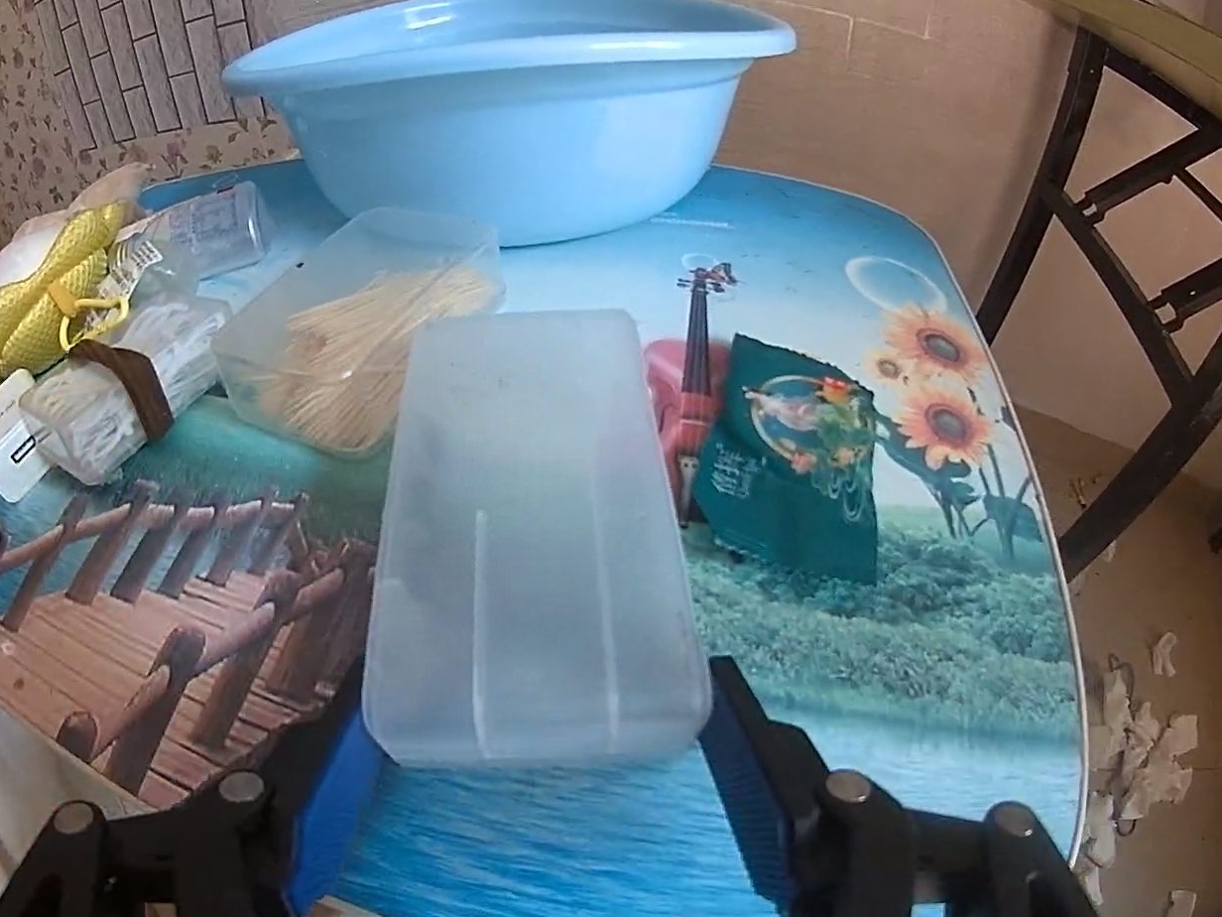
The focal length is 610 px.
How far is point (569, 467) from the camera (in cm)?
12.5
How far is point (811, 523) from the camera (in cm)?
14.3
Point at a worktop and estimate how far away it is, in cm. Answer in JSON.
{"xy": [898, 661], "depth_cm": 12.4}
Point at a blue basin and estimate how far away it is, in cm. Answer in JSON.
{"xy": [511, 126], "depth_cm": 17.0}
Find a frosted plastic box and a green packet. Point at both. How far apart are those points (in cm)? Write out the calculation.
Frosted plastic box: pixel (533, 532), depth ≈ 11.7 cm
Green packet: pixel (795, 472), depth ≈ 15.0 cm
Difference in the image plane ≈ 7.0 cm
Depth difference = 15.0 - 11.7 = 3.3 cm
Distance = sqrt(difference in the image plane^2 + depth difference^2) = sqrt(7.0^2 + 3.3^2) = 7.7 cm
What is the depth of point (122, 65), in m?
0.69
